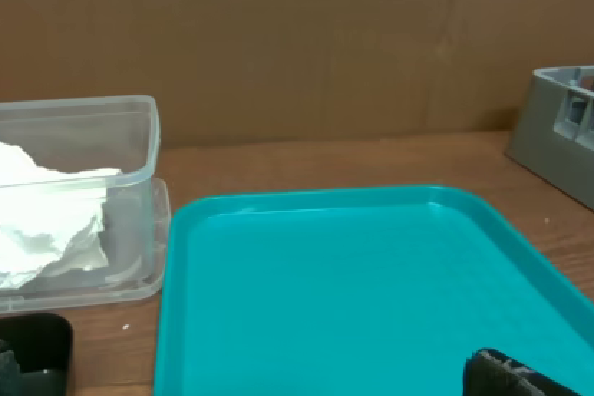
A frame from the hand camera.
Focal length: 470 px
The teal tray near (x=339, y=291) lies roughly 27.9cm from the fingertips.
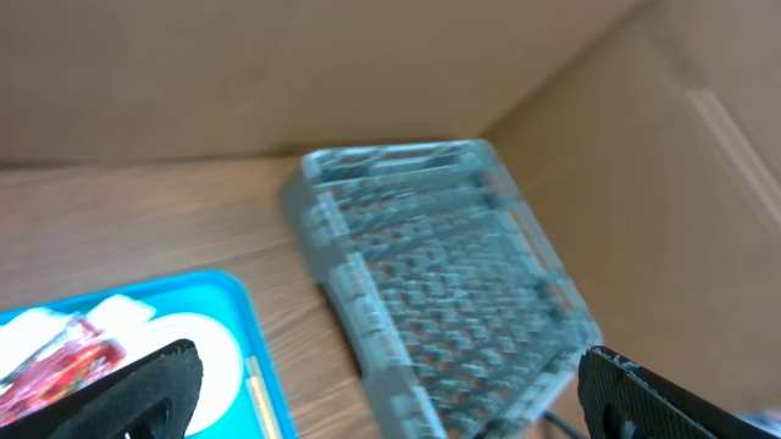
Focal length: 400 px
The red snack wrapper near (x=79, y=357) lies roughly 40.2cm from the fingertips.
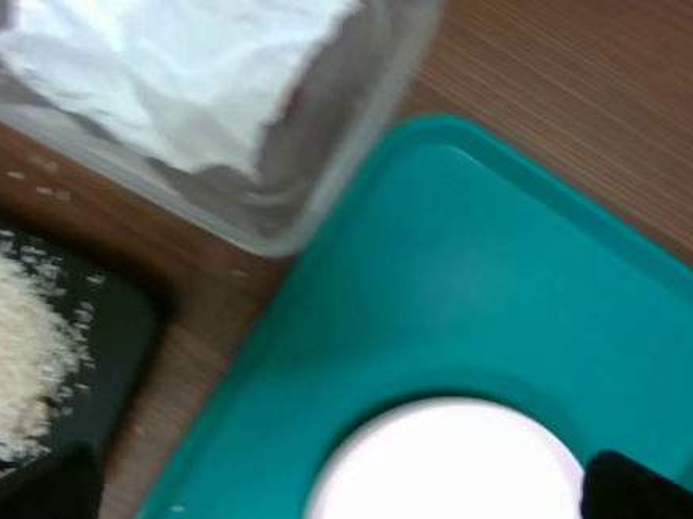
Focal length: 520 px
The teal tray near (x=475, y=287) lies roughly 25.3cm from the fingertips.
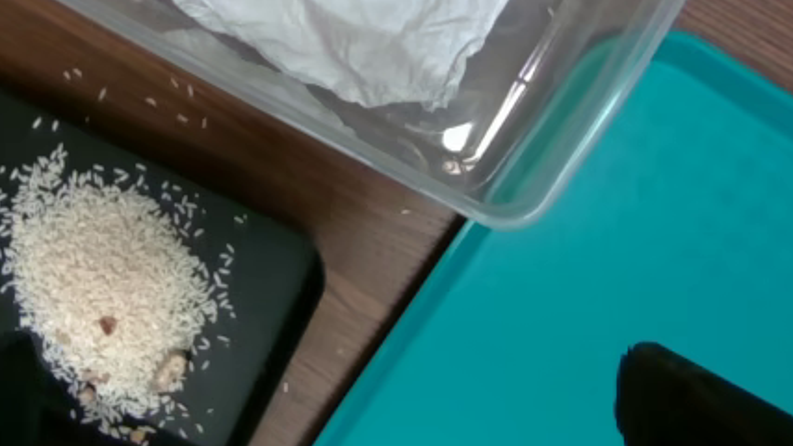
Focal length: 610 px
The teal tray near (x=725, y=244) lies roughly 30.8cm from the fingertips.
